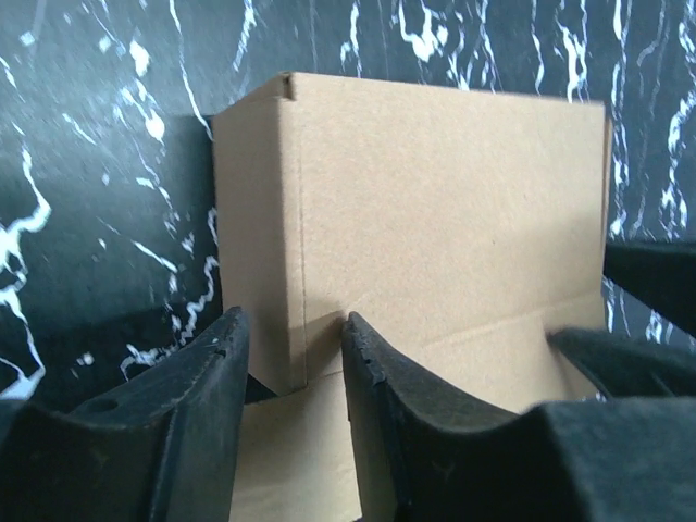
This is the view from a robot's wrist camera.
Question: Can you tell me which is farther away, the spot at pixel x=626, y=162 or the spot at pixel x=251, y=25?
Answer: spot at pixel x=626, y=162

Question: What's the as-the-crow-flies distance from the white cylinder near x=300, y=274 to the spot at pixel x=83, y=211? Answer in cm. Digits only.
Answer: White cylinder not found

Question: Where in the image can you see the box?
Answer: x=447, y=196

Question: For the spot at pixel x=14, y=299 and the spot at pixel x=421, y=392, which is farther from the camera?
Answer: spot at pixel x=14, y=299

